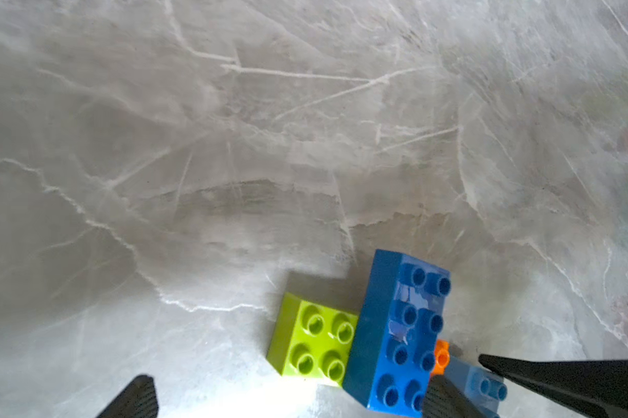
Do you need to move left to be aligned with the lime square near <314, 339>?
No.
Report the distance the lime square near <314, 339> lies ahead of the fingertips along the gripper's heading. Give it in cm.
5.1
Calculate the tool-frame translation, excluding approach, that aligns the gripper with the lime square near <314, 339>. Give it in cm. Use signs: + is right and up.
[1.1, -3.5]
